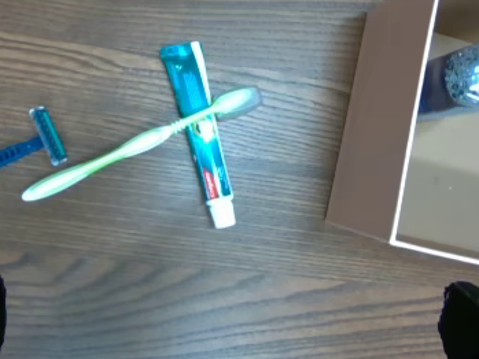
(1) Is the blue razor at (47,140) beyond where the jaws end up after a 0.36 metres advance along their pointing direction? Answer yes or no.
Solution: no
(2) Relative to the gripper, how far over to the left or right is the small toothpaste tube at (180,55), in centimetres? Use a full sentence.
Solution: Laterally, the small toothpaste tube at (180,55) lies away from the gripper tips by 3.6 centimetres to the left.
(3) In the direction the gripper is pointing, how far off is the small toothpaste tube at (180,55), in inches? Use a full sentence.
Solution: For the fingertips to be even with the small toothpaste tube at (180,55), the arm must advance 10.7 inches.
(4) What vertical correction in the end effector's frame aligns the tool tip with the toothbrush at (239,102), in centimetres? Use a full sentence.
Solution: In the gripper's own frame, the vertical correction needed to align with the toothbrush at (239,102) is 5.1 centimetres down.
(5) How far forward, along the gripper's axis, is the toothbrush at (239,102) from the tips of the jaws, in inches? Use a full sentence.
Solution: Along the tool axis, the toothbrush at (239,102) sits beyond the tool tip by 9.7 inches.
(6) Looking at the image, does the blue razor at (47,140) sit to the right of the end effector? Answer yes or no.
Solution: no
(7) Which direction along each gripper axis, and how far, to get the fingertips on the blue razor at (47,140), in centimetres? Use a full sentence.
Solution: In the end effector's own frame, reaching the blue razor at (47,140) takes a move of 12.9 centimetres to the left, 6.9 centimetres down and 21.6 centimetres forward.
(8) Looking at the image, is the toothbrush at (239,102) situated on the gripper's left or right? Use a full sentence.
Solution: The lateral correction needed for the toothbrush at (239,102) is to the right.
